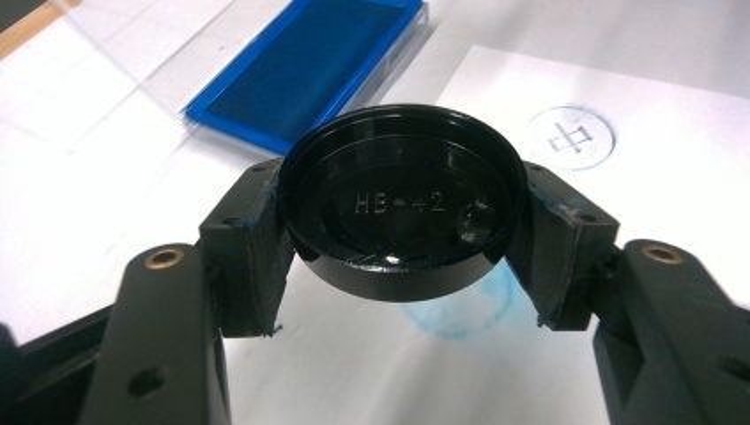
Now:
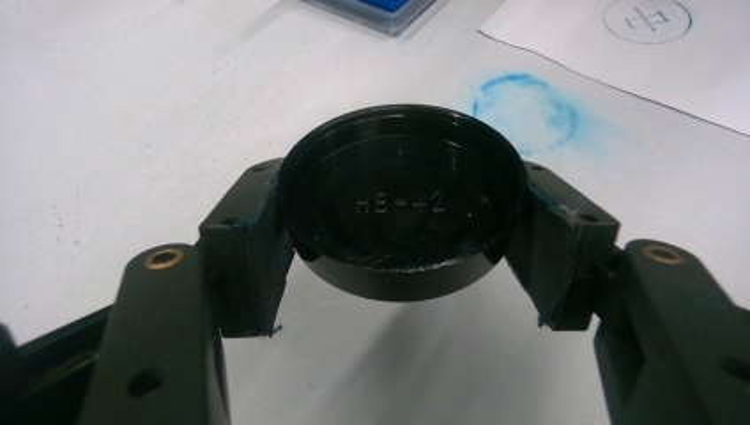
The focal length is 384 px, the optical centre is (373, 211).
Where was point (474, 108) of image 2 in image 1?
hidden
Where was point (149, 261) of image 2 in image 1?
on the gripper
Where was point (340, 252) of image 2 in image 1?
on the gripper
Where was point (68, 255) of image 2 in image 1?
out of view
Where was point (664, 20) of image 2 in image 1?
[587, 138]
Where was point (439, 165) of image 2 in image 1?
moved
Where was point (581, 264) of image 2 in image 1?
on the gripper
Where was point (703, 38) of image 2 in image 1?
[629, 157]
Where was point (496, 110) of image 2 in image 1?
hidden
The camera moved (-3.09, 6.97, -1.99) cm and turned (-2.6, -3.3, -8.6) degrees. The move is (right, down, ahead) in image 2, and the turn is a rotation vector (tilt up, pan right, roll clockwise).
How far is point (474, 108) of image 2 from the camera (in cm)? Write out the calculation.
In image 1: hidden, so can't triangulate
Depth by eye ≈ 17.9 cm
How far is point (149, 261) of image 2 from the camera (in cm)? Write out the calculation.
In image 1: it moves with the camera, so can't triangulate
Depth by eye ≈ 7.3 cm
